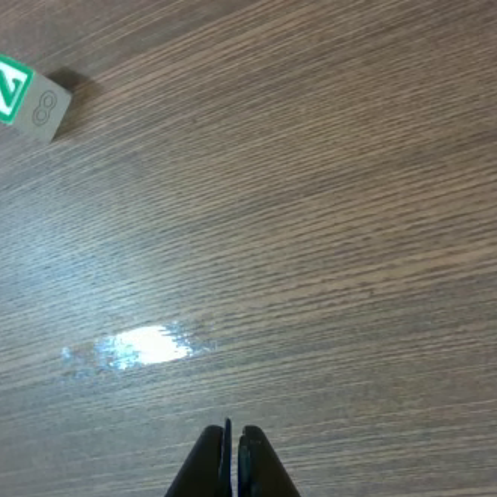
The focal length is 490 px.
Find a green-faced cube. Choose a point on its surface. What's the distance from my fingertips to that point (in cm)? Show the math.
Where the fingertips would meet: pixel (232, 449), depth: about 9.5 cm
Green-faced cube: pixel (21, 98), depth: about 24.7 cm
Forward = object depth - fingertip depth = 24.7 - 9.5 = 15.2 cm
Right of the fingertips: about -10.7 cm
Down from the fingertips: about -12.2 cm
Total distance = sqrt(forward^2 + right^2 + down^2) = sqrt(15.2^2 + (-10.7)^2 + (-12.2)^2) = 22.2 cm
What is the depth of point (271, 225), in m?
0.229
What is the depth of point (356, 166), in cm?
21.8
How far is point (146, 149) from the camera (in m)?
0.253
